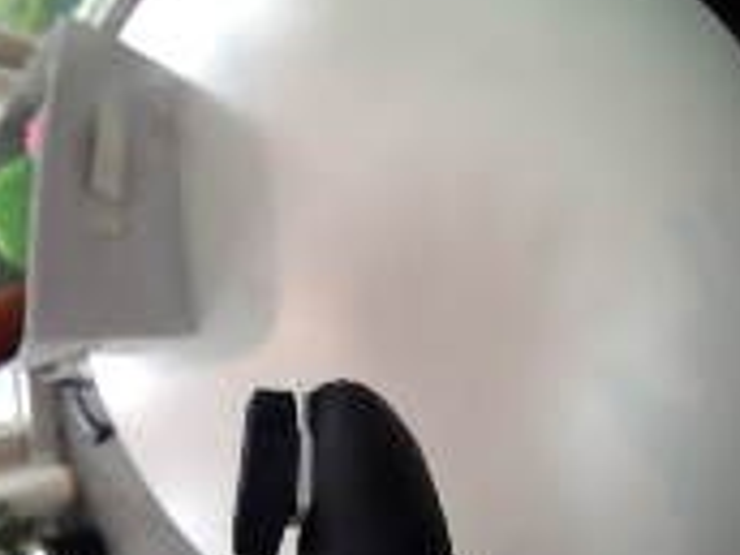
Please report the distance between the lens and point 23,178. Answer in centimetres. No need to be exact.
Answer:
19 cm
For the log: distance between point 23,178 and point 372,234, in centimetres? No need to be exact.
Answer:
32 cm
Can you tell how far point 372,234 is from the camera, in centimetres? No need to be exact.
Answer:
23 cm
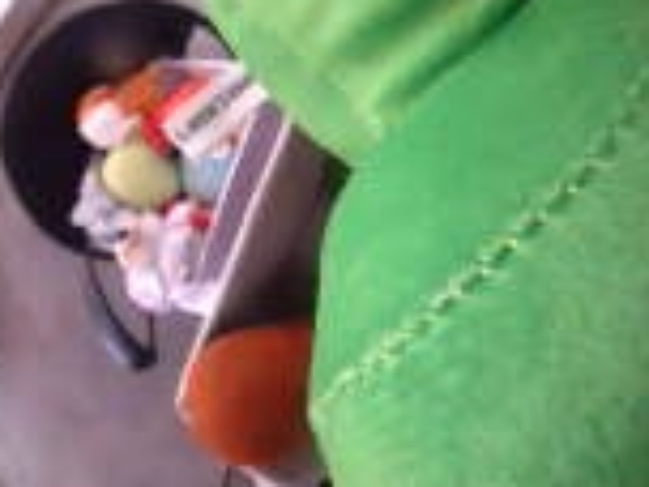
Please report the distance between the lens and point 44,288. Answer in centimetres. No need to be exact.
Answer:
114 cm
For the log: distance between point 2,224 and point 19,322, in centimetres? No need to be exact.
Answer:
58 cm
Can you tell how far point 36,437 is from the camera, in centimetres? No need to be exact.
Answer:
109 cm
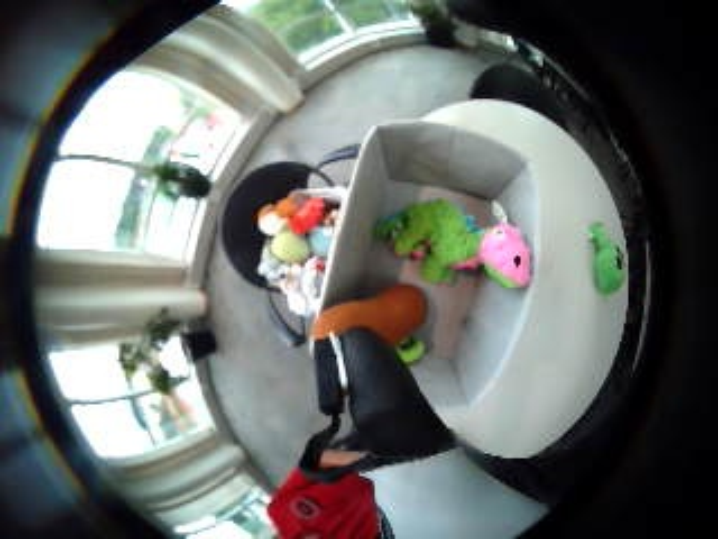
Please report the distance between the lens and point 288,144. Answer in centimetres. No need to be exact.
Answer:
41 cm
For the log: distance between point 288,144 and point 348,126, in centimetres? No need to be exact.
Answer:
17 cm
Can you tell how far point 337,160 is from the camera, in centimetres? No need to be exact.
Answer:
29 cm
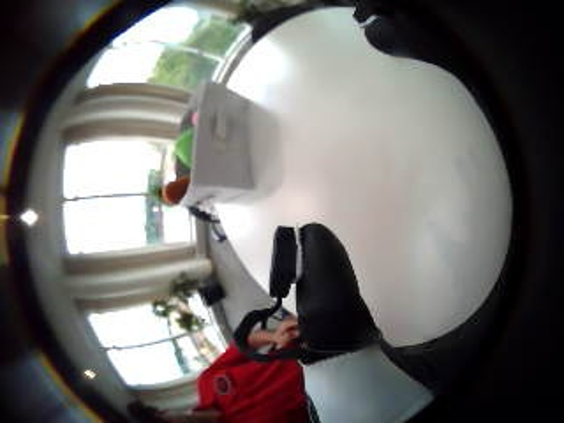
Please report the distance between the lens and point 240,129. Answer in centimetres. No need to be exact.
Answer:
32 cm
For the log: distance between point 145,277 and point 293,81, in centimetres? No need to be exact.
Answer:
221 cm
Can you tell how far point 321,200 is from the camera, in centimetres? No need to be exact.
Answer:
20 cm
